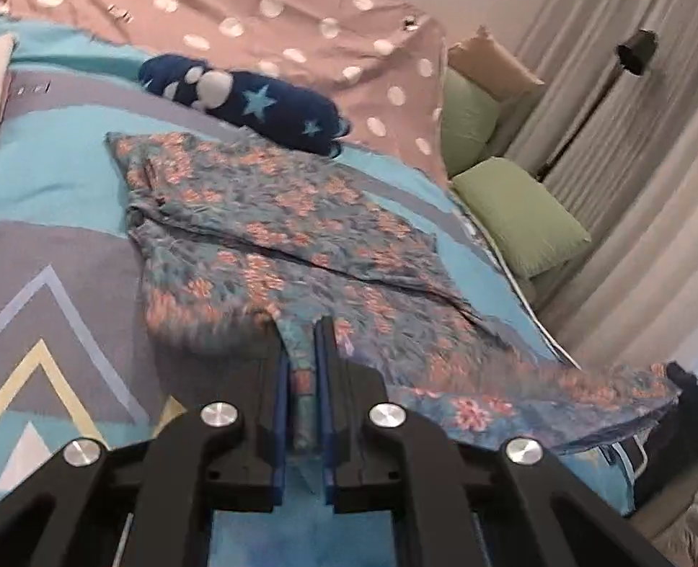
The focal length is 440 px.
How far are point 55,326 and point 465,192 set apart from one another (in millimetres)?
1519

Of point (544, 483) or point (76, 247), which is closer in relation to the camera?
point (544, 483)

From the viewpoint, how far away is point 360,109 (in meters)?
1.257

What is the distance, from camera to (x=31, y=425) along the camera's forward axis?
183 millimetres

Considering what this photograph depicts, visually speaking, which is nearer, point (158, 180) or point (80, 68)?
point (158, 180)

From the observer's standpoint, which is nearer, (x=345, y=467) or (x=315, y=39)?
(x=345, y=467)

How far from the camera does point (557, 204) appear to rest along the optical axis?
54.37 inches

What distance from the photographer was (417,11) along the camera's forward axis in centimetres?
140.2

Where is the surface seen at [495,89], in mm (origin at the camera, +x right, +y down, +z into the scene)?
(631, -779, 1650)

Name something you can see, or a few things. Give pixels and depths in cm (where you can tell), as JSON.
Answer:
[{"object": "floor lamp", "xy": [630, 53], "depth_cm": 110.3}, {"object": "blue floral garment", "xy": [290, 249]}]

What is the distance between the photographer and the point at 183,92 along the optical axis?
635mm

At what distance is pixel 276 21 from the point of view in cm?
112.9

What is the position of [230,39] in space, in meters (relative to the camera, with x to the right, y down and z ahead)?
(-0.301, -0.631, 0.998)

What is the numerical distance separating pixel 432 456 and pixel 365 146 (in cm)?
114.5

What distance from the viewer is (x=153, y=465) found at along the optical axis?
0.207 feet

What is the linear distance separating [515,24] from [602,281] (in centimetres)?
118.7

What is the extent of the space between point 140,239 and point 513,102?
1.845 m

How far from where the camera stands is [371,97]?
1304 mm
